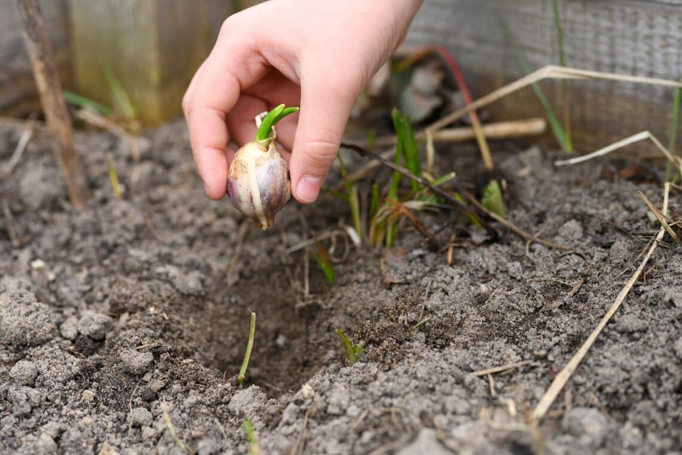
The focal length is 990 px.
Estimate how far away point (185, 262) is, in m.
0.52
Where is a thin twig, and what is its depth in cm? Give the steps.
Location: (597, 330)
Endpoints: (537, 418), (668, 185)
Size in pixels = √((668 - 537)² + (418 - 185)²) = 267 px
Physical size ≈ 10.7 cm
Distance from the camera = focal length × physical size / size in pixels = 990 × 10.7 / 267 = 39.7 cm
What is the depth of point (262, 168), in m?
0.44
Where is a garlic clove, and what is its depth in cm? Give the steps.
Location: (259, 182)
Endpoints: (255, 142), (263, 229)
Size in pixels = √((263 - 255)² + (229 - 142)²) = 87 px
Physical size ≈ 3.9 cm
Distance from the camera = focal length × physical size / size in pixels = 990 × 3.9 / 87 = 44.4 cm
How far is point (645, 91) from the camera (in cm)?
54.7
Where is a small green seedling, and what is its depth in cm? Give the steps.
Location: (247, 351)
Endpoints: (240, 385), (255, 313)
Size in pixels = √((255 - 240)² + (385 - 313)²) = 74 px
Physical size ≈ 3.3 cm
Distance from the camera = focal length × physical size / size in pixels = 990 × 3.3 / 74 = 44.1 cm
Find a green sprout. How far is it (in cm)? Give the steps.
Location: (539, 93)
Endpoints: (503, 22), (568, 148)
Size in pixels = √((568 - 503)² + (148 - 22)²) = 142 px
Physical size ≈ 8.0 cm
Distance from the camera = focal length × physical size / size in pixels = 990 × 8.0 / 142 = 55.8 cm
